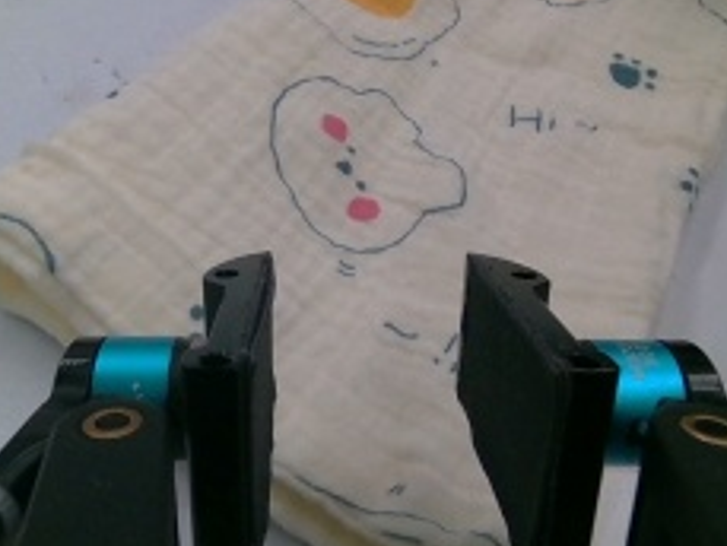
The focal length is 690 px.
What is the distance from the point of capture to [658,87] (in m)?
0.234

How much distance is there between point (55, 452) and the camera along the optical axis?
0.201ft

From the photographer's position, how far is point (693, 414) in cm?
7.4

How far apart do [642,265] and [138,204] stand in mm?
125

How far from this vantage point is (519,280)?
9.8cm

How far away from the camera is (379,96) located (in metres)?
0.198

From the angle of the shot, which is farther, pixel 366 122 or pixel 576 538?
pixel 366 122

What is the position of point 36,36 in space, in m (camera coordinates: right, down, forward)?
(-0.103, -0.075, 0.208)

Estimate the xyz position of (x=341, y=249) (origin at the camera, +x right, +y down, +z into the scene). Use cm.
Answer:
(-0.6, -0.6, 16.8)

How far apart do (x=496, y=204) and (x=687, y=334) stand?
0.055m

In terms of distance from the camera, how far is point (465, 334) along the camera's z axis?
106 millimetres

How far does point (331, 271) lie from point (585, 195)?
0.257 feet

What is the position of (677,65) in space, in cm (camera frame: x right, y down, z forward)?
(10.5, -7.0, 24.2)

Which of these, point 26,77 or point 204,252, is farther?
point 26,77

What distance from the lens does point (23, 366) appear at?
134 mm

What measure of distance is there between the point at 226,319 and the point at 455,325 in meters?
0.086

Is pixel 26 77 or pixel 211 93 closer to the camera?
pixel 211 93

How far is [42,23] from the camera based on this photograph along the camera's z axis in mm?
214

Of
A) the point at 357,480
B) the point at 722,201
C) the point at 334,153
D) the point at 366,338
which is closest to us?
the point at 357,480

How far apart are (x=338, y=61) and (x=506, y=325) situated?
0.130 metres

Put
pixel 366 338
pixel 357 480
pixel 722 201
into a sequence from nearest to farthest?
pixel 357 480
pixel 366 338
pixel 722 201

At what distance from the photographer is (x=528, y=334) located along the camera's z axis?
8.2 centimetres

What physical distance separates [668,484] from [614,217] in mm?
134
